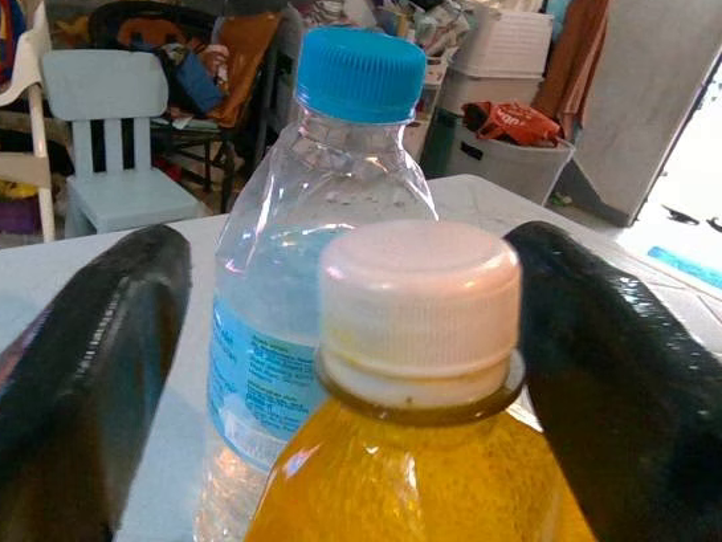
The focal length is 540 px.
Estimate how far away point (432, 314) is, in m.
0.069
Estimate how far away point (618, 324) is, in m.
0.068
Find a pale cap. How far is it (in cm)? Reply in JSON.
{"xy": [419, 296], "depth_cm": 6.9}
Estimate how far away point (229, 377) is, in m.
0.161
